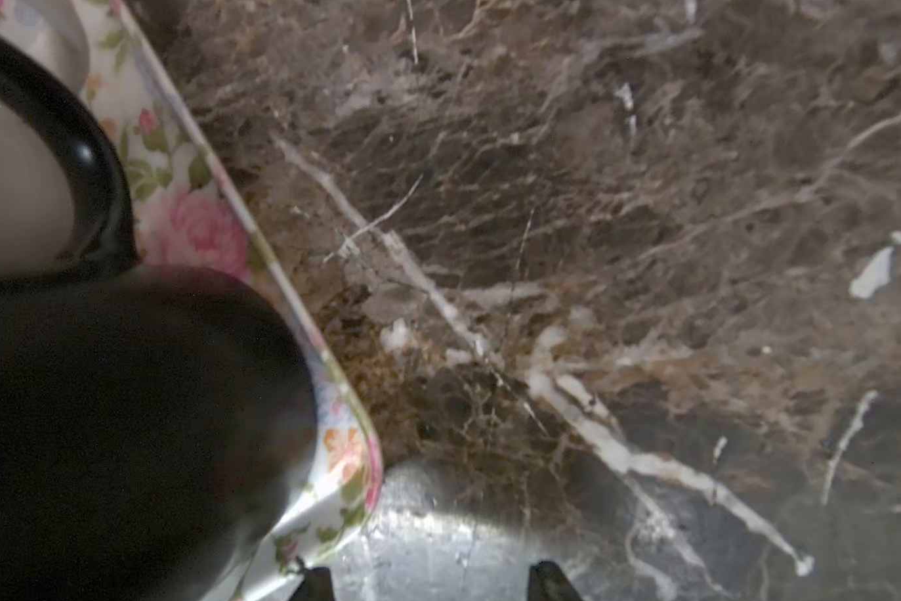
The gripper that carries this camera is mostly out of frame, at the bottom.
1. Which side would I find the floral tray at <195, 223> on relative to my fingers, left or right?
left
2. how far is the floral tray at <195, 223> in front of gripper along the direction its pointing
2.6 inches
